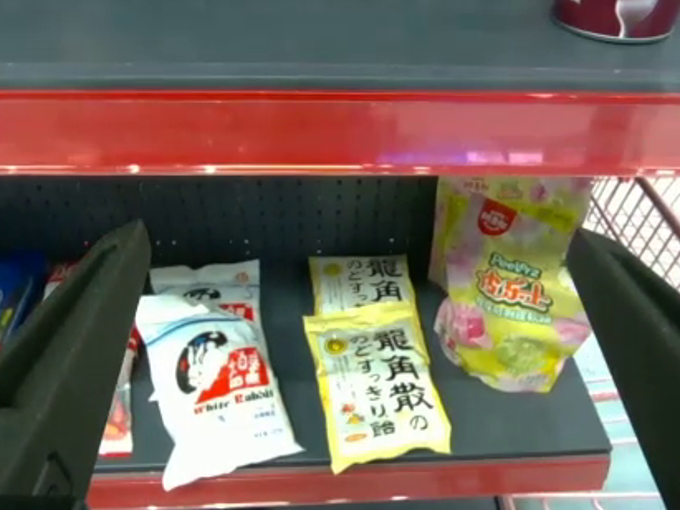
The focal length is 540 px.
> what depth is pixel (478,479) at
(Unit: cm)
53.4 centimeters
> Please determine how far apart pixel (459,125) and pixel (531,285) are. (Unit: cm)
29.4 centimeters
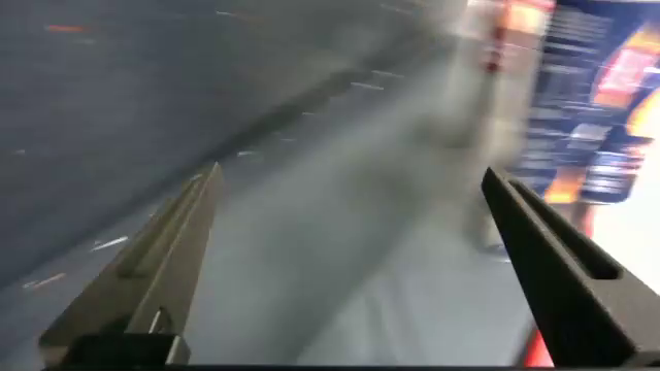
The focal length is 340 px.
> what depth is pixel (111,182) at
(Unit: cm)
26.5 centimeters
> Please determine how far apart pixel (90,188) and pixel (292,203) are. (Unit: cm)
17.8 centimeters
